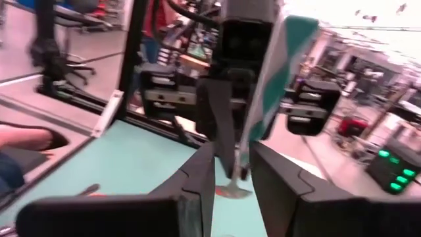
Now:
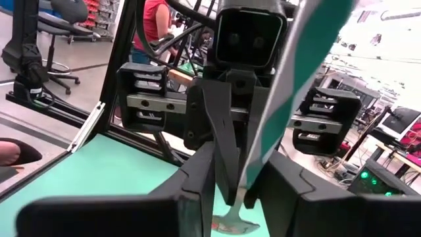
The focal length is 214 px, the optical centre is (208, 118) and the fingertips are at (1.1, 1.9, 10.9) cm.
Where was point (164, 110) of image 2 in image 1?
[176, 101]
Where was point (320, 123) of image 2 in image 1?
[307, 110]
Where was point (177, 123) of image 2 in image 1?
[188, 110]
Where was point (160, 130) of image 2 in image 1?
[174, 115]
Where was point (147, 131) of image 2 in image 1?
[163, 118]
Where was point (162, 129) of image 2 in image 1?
[175, 114]
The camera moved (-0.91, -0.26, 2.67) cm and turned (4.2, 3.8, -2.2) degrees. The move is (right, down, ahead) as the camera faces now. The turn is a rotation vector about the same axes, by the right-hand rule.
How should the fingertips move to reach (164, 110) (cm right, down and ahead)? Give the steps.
Same point in image 1: (176, 101)
Lens distortion: small
With the camera's turn undone = (176, 101) rotated by (-4.2, -3.8, 2.2) degrees = (162, 115)
Disparity in y = 115 - 110 = 5 px, too small to triangulate
Estimated depth ~ 17.3 cm
Right of the camera = (x - centre x) * depth / focal length = (164 - 208) * 17.3 / 214 = -3.6 cm
Down from the camera = (y - centre y) * depth / focal length = (110 - 118) * 17.3 / 214 = -0.6 cm
From the fingertips = (right, down, depth) - fingertips = (-3.6, -0.6, 17.3) - (1.1, 1.9, 10.9) = (-4.7, -2.5, 6.4) cm
Between the fingers? no
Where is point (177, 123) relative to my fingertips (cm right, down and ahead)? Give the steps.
Same point in image 1: (188, 110)
Lens distortion: small
With the camera's turn undone = (188, 110) rotated by (-4.2, -3.8, 2.2) degrees = (174, 125)
Disparity in x = 174 - 177 = -3 px, too small to triangulate
Estimated depth ~ 18.7 cm
Right of the camera = (x - centre x) * depth / focal length = (177 - 208) * 18.7 / 214 = -2.7 cm
Down from the camera = (y - centre y) * depth / focal length = (123 - 118) * 18.7 / 214 = 0.4 cm
From the fingertips = (right, down, depth) - fingertips = (-2.7, 0.4, 18.7) - (1.1, 1.9, 10.9) = (-3.8, -1.5, 7.8) cm
Between the fingers? no
